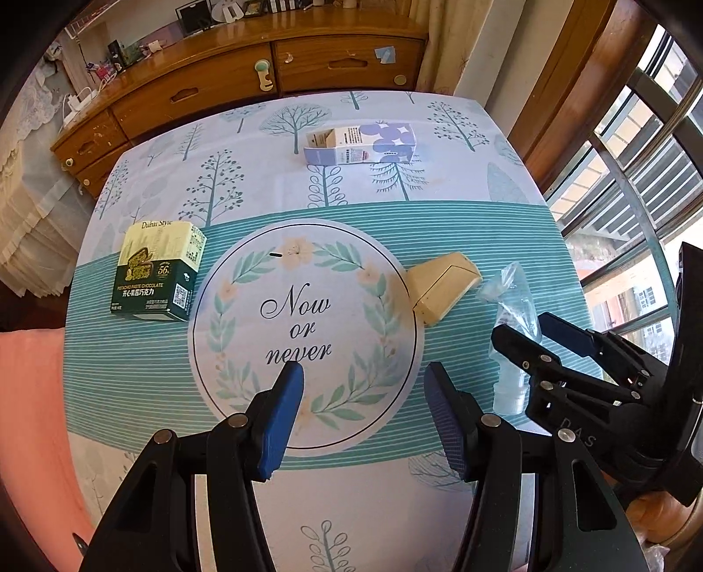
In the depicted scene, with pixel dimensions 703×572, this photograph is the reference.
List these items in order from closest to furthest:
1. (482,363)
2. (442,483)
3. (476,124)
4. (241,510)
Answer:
1. (241,510)
2. (442,483)
3. (482,363)
4. (476,124)

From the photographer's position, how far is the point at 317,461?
17.6 cm

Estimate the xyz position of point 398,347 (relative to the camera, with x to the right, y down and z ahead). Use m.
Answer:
(0.027, 0.035, 0.207)

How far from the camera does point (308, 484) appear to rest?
17.0 cm

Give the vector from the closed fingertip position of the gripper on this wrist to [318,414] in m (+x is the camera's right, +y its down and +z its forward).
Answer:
(-0.033, 0.049, 0.058)

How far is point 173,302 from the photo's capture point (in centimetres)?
18.1

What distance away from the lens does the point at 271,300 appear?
0.704 ft

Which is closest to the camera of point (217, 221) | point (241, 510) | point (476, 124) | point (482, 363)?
point (241, 510)

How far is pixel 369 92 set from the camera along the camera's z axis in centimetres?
32.6

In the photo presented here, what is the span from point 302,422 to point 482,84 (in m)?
0.645

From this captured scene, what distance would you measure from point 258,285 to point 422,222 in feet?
0.527

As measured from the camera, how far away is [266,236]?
9.20 inches

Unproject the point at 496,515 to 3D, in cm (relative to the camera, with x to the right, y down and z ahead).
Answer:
(3.1, 4.9, 4.2)

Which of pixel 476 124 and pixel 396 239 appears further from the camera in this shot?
pixel 476 124

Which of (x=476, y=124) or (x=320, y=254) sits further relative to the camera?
(x=476, y=124)

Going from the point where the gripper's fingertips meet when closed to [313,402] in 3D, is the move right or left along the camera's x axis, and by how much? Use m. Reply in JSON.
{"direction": "left", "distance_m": 0.037}

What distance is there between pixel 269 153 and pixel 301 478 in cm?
33.0

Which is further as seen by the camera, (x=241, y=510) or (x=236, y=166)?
(x=236, y=166)

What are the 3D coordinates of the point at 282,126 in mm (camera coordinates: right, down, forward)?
(-106, -229, 288)

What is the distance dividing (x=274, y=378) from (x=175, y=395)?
3.89 inches

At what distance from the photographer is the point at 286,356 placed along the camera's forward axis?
20.1 centimetres

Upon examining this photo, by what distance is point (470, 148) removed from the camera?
11.42 inches

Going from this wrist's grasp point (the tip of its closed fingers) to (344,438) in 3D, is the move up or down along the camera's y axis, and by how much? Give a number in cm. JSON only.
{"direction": "down", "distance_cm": 6.6}

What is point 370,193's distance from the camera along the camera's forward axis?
253mm

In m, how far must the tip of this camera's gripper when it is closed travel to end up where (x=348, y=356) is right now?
0.074

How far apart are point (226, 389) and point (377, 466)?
13.3 centimetres

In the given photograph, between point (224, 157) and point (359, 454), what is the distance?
351 millimetres
